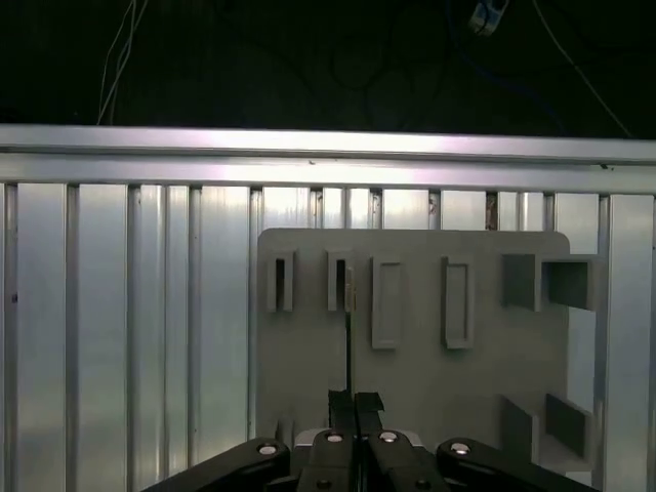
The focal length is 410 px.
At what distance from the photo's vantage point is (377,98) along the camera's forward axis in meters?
1.10

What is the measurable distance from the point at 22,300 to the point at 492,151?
32.8cm

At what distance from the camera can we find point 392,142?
272 millimetres

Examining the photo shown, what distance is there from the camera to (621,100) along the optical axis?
113.4 cm

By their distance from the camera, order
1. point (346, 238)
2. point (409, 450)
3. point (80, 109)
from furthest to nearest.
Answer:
point (80, 109) → point (346, 238) → point (409, 450)

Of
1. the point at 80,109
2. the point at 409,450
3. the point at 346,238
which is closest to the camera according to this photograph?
the point at 409,450

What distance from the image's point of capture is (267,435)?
264mm

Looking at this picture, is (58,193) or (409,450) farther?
(58,193)

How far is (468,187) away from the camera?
0.28 meters

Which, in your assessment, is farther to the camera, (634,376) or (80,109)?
(80,109)

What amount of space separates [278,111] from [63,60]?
589mm

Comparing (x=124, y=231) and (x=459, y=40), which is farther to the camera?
(x=459, y=40)

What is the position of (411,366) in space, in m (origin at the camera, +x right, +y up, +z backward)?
(0.056, -0.075, -0.266)

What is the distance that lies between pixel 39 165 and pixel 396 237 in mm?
237

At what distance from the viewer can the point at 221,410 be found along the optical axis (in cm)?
26.9

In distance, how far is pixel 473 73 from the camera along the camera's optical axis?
111.1cm

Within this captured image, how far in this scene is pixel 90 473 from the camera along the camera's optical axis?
0.27 meters

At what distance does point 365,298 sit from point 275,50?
3.328 feet

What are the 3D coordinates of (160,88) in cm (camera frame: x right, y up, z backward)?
(-44.3, 43.7, -107.7)

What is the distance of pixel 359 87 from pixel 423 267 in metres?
0.95

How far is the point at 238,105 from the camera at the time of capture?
42.63 inches

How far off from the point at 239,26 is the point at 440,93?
573mm

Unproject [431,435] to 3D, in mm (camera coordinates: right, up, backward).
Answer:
(69, -121, -267)
